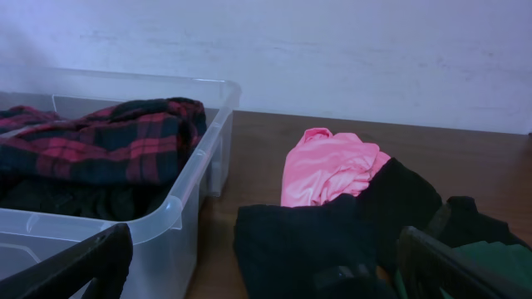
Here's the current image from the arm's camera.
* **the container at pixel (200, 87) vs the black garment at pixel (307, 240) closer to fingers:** The black garment.
